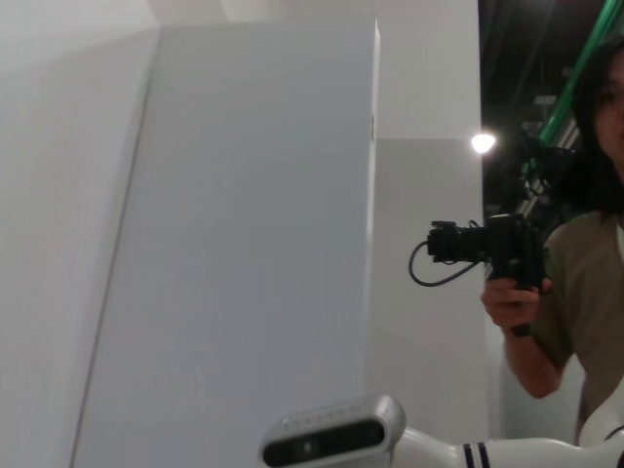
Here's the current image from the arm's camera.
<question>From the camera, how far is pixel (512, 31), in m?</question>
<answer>3.615</answer>
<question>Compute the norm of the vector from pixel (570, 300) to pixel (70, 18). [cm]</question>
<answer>89.9</answer>
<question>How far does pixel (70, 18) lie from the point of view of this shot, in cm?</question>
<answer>82.1</answer>
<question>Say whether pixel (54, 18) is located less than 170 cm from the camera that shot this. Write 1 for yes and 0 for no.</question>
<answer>1</answer>
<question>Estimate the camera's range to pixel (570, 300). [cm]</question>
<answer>102.4</answer>
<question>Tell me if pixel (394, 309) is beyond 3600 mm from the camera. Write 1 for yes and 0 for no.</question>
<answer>0</answer>
